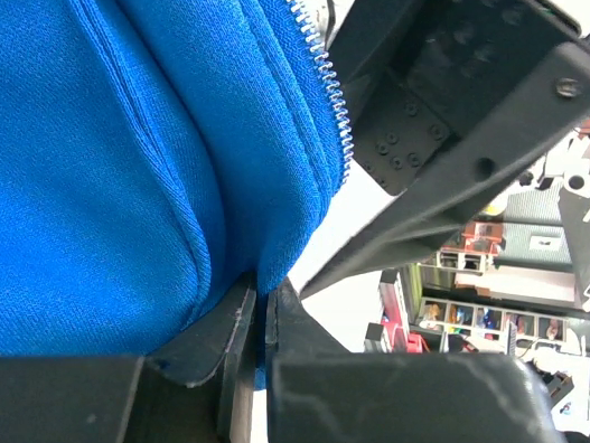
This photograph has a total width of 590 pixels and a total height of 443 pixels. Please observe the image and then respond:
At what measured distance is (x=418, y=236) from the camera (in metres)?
0.185

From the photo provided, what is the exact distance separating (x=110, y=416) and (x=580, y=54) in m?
0.162

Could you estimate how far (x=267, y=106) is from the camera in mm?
107

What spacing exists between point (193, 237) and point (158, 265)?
0.040ft

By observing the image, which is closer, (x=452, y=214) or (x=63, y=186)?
(x=63, y=186)

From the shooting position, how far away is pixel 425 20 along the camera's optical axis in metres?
0.175

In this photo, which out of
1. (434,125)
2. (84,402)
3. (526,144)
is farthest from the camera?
(434,125)

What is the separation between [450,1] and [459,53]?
19mm

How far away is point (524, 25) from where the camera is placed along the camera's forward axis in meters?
0.156

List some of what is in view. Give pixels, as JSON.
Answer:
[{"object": "zipper teeth", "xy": [336, 99]}]

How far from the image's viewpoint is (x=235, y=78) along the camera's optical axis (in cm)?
10.4

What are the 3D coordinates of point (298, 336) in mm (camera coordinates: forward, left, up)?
(88, -1, -23)

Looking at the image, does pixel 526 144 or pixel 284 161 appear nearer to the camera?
pixel 284 161

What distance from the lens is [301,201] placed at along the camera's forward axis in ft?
0.381

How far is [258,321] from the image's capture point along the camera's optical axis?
12.2cm

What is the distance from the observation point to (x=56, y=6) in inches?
3.85

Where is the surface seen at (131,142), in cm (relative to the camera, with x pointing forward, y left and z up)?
(11.0, 4.2, 2.0)

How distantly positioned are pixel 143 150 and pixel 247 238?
0.128 ft
